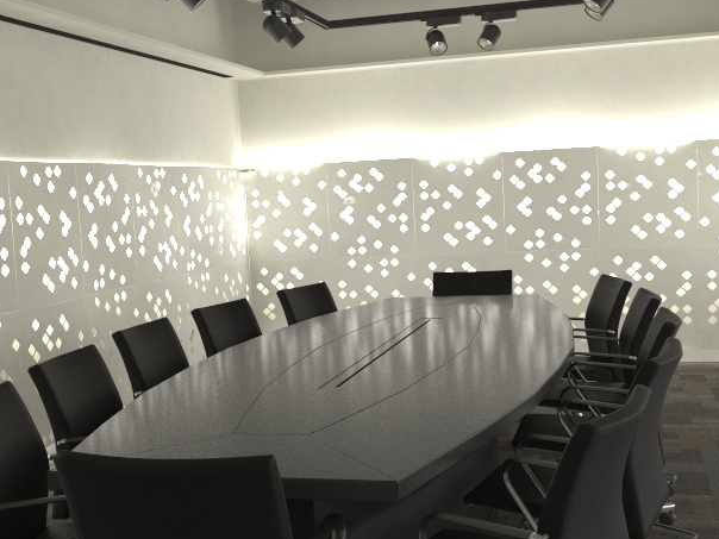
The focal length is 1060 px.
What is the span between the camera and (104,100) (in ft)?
18.1

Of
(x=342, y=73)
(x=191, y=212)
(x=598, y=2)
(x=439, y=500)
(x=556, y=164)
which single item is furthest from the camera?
(x=342, y=73)

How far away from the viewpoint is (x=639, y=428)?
8.57 feet

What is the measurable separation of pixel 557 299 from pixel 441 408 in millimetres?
4487

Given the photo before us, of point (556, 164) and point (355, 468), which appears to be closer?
point (355, 468)

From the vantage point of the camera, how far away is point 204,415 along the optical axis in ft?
8.57

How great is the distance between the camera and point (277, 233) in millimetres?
7341

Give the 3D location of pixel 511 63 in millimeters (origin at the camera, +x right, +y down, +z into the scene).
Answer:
(991, -1348, 7022)

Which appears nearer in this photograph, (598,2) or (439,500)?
(439,500)

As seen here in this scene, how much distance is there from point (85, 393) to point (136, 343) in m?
0.58

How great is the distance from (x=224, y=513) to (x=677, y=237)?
542 cm

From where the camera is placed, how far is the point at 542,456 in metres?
4.66

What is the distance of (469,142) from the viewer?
23.4ft

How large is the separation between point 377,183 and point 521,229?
1002mm

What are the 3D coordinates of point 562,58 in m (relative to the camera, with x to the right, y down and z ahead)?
(1.31, -1.36, 6.94)

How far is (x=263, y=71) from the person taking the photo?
7.43 metres

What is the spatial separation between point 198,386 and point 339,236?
426cm

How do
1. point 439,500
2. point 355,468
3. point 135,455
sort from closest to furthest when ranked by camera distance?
1. point 355,468
2. point 135,455
3. point 439,500

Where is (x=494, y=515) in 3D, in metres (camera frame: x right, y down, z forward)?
(0.46, 0.84, 3.62)

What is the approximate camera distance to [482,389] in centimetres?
280

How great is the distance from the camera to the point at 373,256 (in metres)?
7.23

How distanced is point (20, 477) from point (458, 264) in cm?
479

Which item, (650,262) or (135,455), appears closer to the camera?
(135,455)
